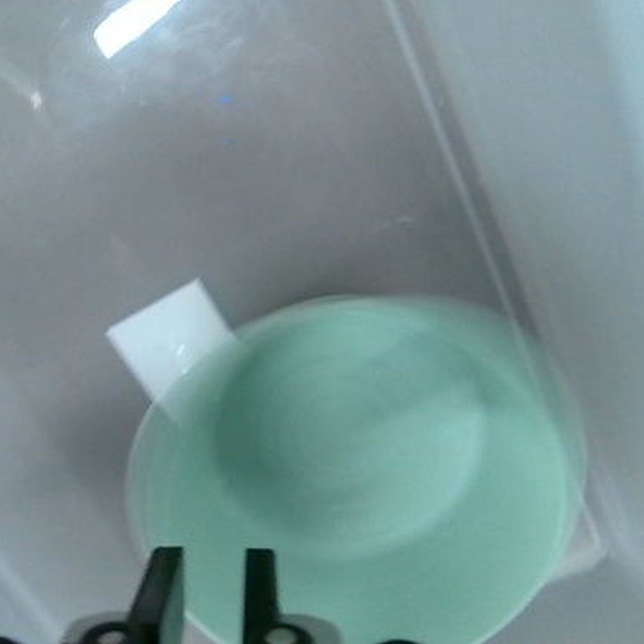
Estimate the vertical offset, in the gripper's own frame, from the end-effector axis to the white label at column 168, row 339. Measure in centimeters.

The white label at column 168, row 339 is 5.7 centimeters up.

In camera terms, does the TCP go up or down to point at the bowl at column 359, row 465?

Should be up.

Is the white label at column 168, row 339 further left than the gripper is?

Yes

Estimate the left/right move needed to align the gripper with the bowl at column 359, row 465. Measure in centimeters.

That's 4.7 centimeters to the right.

